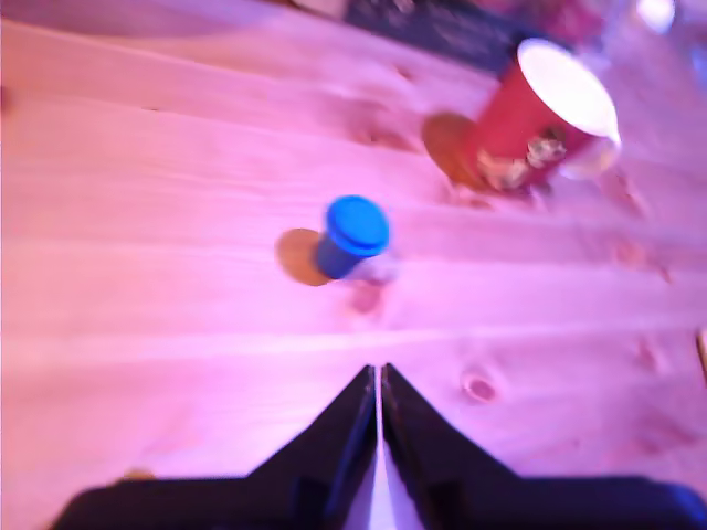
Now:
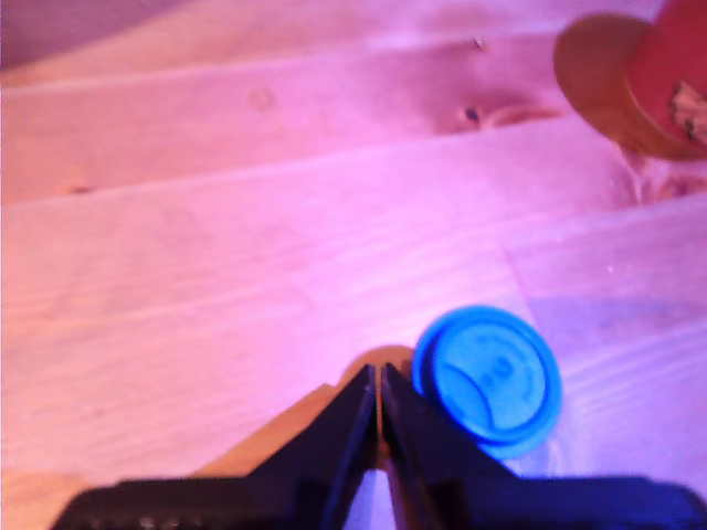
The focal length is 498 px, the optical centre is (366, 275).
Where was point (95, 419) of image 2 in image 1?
[146, 214]
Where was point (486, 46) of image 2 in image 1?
[386, 108]
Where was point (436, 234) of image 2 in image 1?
[342, 186]
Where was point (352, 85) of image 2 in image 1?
[309, 103]
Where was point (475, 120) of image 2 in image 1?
[373, 141]
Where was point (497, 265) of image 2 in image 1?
hidden
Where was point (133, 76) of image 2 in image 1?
[185, 61]
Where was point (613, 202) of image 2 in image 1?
[437, 199]
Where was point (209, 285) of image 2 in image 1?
[215, 173]
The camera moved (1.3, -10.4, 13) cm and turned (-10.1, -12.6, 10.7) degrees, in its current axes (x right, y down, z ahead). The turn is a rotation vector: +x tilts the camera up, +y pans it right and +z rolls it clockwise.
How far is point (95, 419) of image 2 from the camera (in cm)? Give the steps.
In image 1: (146, 214)
Lens distortion: small
With the camera's turn undone = (146, 214) rotated by (10.1, 12.6, -10.7) degrees = (247, 161)
Disparity in y = 161 - 419 = -258 px
Pixels from centre = 161 - 275 = -114 px
Depth = (focal length · move down - pixels from centre · move ahead) / disparity = (498 · (-10.4) - (-114) · 13) / (-258) = (-5179.2 - (-1482)) / (-258) = -3697.2 / (-258) = 14.3 cm
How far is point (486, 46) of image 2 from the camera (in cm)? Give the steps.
In image 1: (386, 108)
Lens distortion: small
With the camera's turn undone = (386, 108) rotated by (10.1, 12.6, -10.7) degrees = (460, -15)
Disparity in y = -15 - 46 = -61 px
Pixels from centre = -15 - 275 = -290 px
Depth = (focal length · move down - pixels from centre · move ahead) / disparity = (498 · (-10.4) - (-290) · 13) / (-61) = (-5179.2 - (-3770)) / (-61) = -1409.2 / (-61) = 23.1 cm
